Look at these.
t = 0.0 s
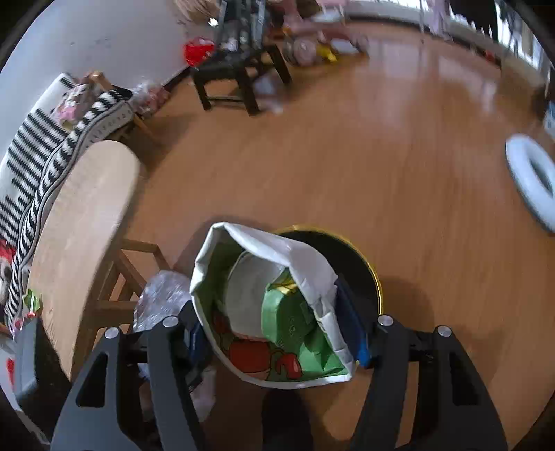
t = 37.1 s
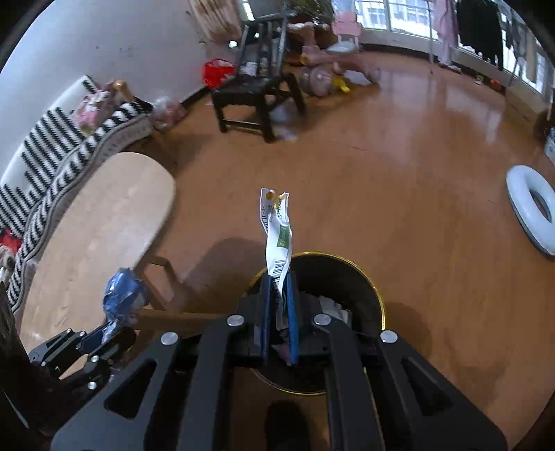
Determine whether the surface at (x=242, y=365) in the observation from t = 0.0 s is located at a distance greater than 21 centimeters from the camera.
no
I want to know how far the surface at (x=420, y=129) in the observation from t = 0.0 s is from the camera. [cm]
Roughly 66 centimeters from the viewpoint.
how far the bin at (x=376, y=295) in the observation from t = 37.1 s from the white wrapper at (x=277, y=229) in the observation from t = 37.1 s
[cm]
roughly 24 centimeters
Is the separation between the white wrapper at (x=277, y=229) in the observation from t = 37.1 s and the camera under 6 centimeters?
no
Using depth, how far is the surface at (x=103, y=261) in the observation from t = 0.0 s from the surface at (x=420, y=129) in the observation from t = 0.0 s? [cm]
approx 101 centimeters
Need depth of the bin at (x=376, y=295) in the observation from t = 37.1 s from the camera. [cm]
Roughly 30 centimeters.
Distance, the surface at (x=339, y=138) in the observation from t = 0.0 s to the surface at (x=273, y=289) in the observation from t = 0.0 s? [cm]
It comes to 77 centimeters.
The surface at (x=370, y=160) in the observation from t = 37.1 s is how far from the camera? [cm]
Its depth is about 80 centimeters.
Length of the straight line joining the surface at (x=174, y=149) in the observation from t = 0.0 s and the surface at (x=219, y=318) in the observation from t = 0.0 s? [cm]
roughly 114 centimeters
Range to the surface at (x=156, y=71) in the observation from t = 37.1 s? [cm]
It's about 127 centimeters away.
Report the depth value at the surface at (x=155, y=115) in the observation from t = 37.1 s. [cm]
Somewhere near 138 centimeters.
